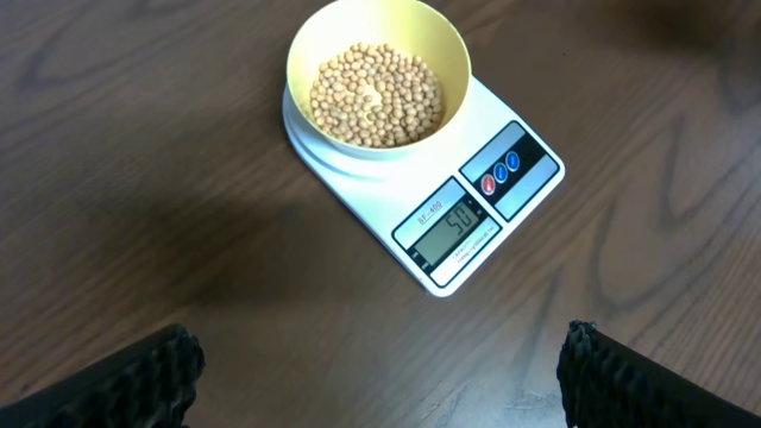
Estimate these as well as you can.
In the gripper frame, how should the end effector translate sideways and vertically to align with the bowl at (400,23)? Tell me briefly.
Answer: Move the gripper 0.5 inches right and 2.9 inches up.
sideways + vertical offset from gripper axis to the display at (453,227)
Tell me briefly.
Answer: You'd move 2.1 inches right and 2.5 inches down.
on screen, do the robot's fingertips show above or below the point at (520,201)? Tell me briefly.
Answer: The robot's fingertips appear below the point at (520,201) in the photo.
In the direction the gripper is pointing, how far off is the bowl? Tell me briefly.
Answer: 9.9 inches along the approach axis.
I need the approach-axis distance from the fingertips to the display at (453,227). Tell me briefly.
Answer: 7.1 inches.
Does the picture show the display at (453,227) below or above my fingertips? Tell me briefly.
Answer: The display at (453,227) appears above the fingertips in the picture.
